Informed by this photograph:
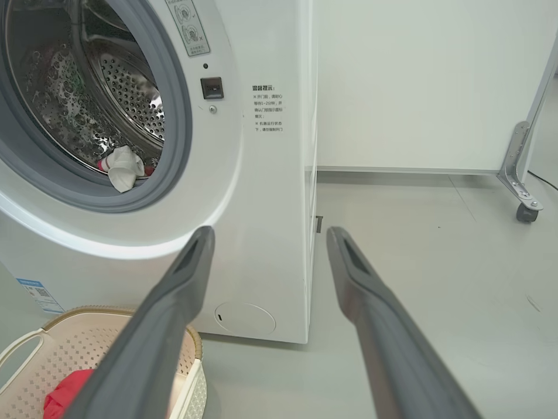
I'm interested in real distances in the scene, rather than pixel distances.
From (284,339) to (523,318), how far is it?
406 millimetres

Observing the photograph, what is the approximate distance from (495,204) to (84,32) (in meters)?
1.000

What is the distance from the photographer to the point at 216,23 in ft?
0.751

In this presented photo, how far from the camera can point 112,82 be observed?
554mm

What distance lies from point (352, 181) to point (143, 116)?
2.024ft

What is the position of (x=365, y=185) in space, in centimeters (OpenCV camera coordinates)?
(25.7, -7.0, 90.0)

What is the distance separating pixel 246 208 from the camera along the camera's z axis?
30.6 centimetres

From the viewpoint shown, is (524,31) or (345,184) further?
(345,184)

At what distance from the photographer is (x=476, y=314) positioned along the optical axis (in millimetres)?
503

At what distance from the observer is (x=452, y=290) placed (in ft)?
1.813

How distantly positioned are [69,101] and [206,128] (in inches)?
15.47

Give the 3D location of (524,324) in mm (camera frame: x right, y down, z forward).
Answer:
(406, 190, 481)

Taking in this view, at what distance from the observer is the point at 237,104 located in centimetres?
25.6

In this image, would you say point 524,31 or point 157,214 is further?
point 524,31

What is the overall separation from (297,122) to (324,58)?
0.556 meters

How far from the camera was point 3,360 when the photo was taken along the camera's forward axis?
306 millimetres

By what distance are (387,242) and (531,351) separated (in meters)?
0.309

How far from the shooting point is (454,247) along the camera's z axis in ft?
2.140

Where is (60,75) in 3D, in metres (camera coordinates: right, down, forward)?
(-0.380, -0.232, 0.486)

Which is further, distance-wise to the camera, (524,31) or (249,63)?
(524,31)

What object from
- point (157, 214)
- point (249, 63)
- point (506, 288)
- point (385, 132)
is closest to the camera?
point (249, 63)

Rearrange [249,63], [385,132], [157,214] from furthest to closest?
[385,132] → [157,214] → [249,63]

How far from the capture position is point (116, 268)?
38.7cm
